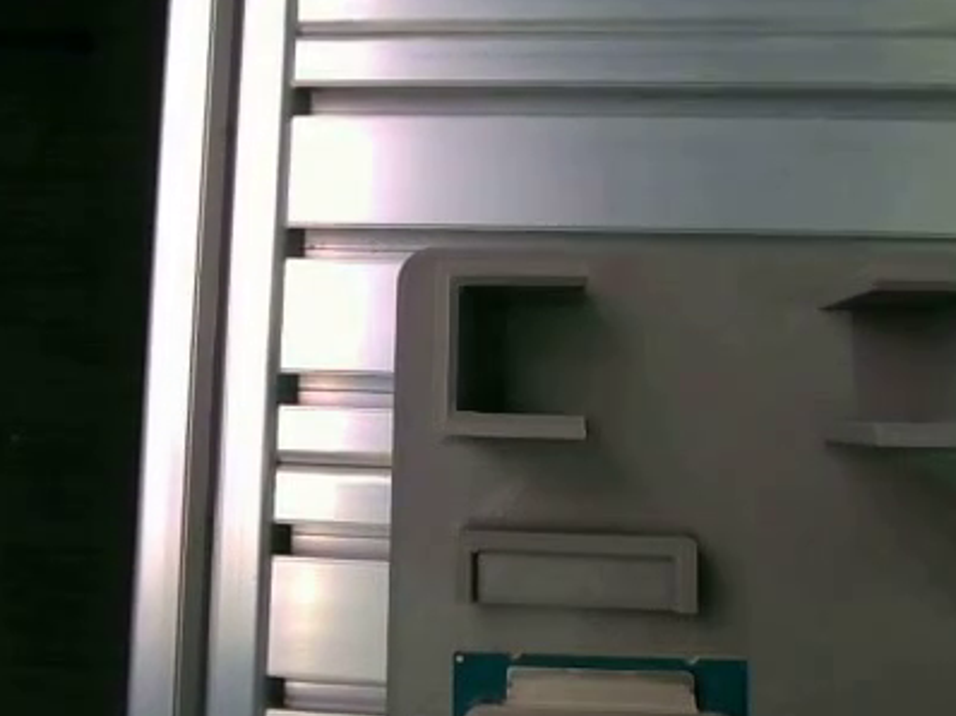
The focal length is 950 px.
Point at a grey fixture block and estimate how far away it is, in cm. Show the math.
Location: (548, 570)
Endpoints: (459, 567), (697, 575)
Apparent size = sqrt((697 - 459)^2 + (575 - 567)^2) = 238 px
True size: about 5.6 cm
Distance from the camera = focal length * true size / apparent size = 950 * 5.6 / 238 = 22.4 cm
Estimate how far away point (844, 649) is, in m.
0.230
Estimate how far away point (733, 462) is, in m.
0.236
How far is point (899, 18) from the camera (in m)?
0.247
